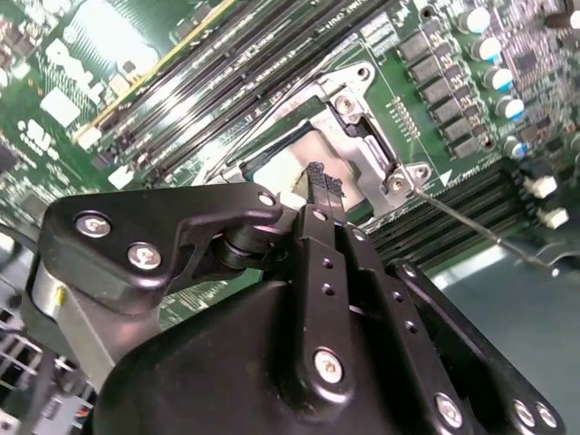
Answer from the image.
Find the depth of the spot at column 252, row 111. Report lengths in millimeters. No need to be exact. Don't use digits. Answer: one hundred fifty-seven millimetres
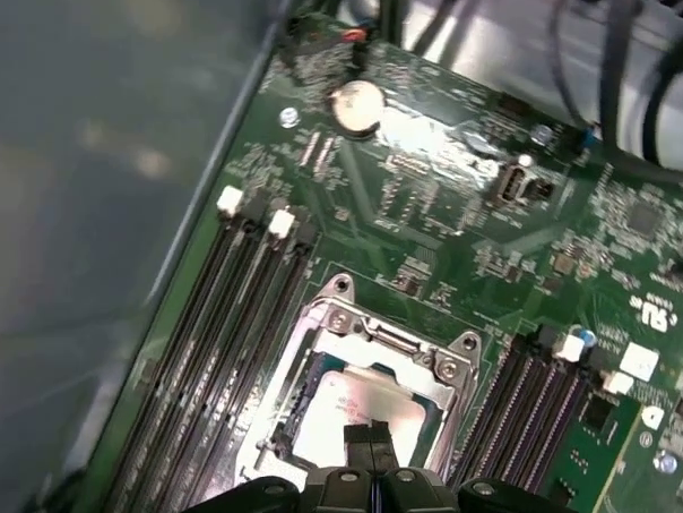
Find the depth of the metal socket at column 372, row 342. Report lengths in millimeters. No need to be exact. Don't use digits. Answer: one hundred seventy-three millimetres
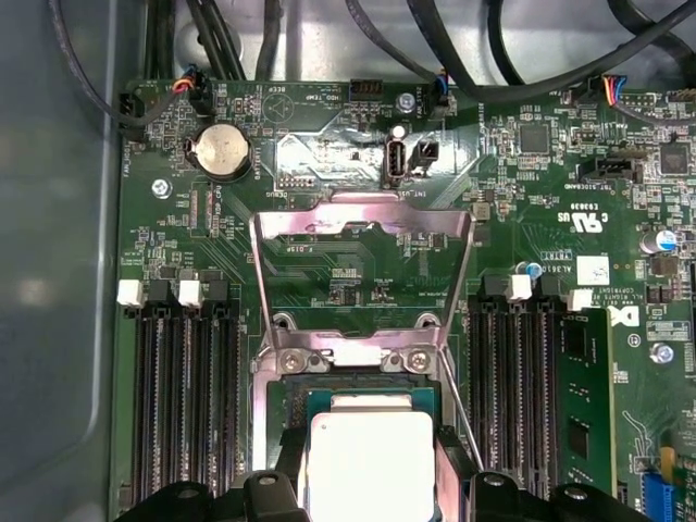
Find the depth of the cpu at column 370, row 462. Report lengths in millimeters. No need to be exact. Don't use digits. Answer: one hundred forty-two millimetres
